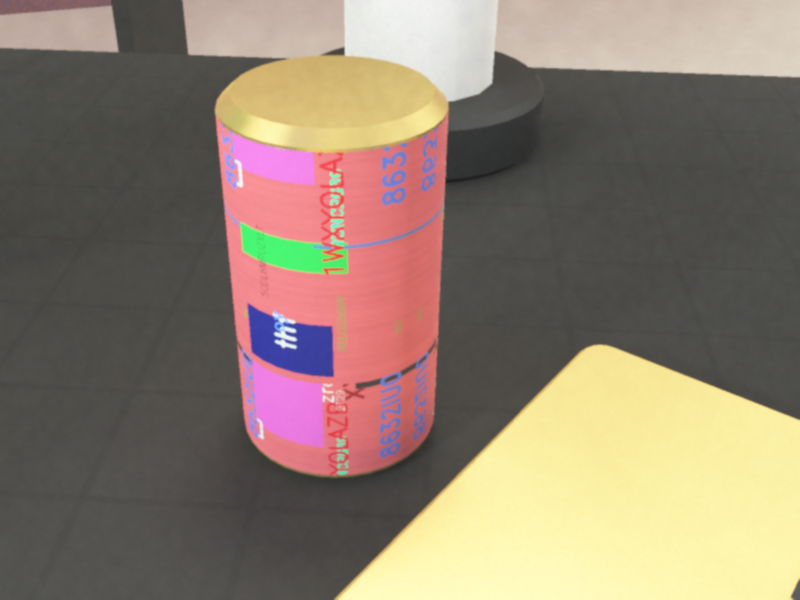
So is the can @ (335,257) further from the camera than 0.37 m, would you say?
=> No.
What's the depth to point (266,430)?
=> 0.301 m.
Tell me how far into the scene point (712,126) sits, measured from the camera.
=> 0.565 m.
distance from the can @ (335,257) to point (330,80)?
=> 0.054 m.
